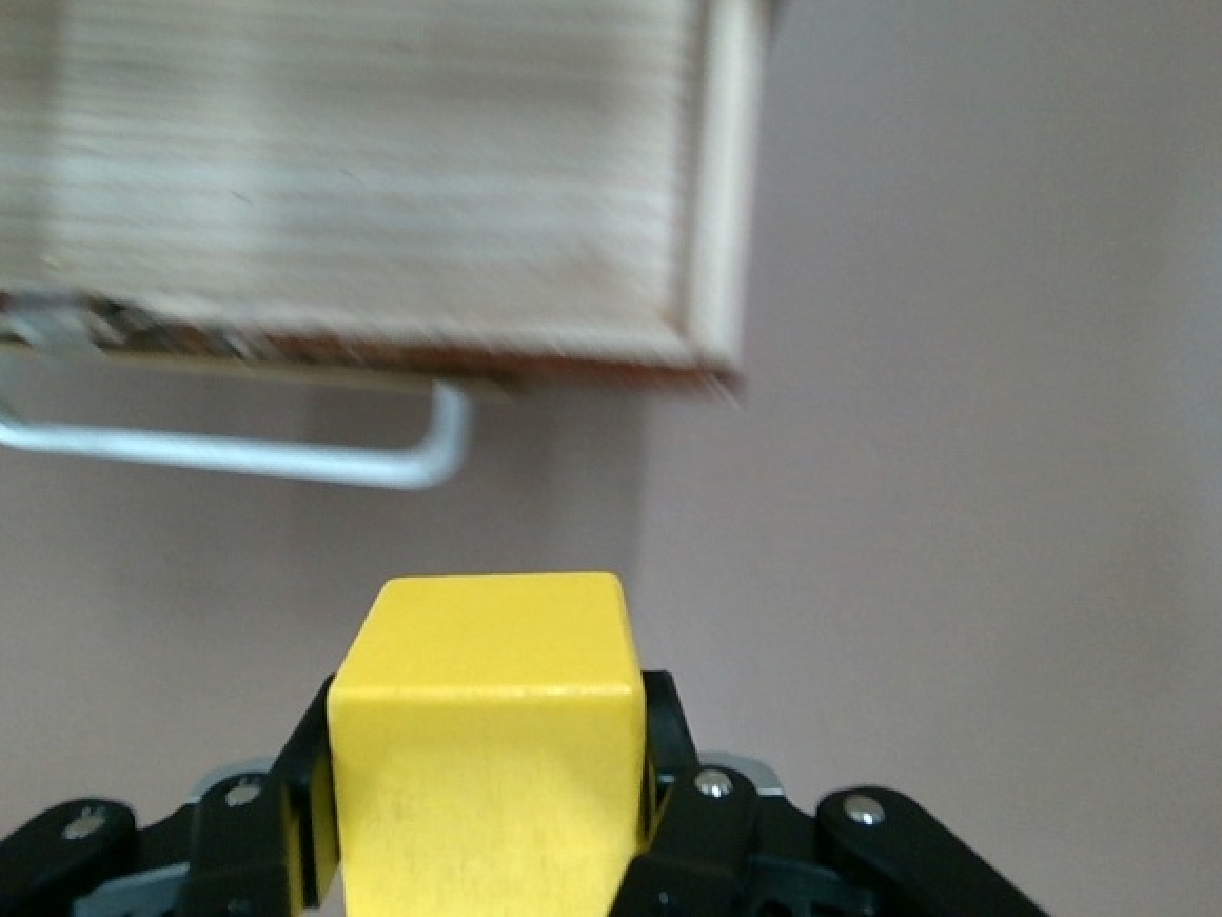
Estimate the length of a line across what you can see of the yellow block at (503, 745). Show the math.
Physical size ≈ 4.8 cm
Edge pixels: (331, 745), (643, 745)
Apparent size = 643 − 331 = 312 px
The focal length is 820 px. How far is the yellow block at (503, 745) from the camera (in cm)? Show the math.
Depth = focal length × physical size ÷ apparent size = 820 × 4.8 ÷ 312 = 12.6 cm
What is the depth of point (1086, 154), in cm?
40.2
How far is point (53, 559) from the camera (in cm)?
40.3
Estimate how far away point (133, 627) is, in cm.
39.8
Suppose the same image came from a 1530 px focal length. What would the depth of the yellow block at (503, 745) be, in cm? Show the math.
Depth = focal length × physical size ÷ apparent size = 1530 × 4.8 ÷ 312 = 23.5 cm
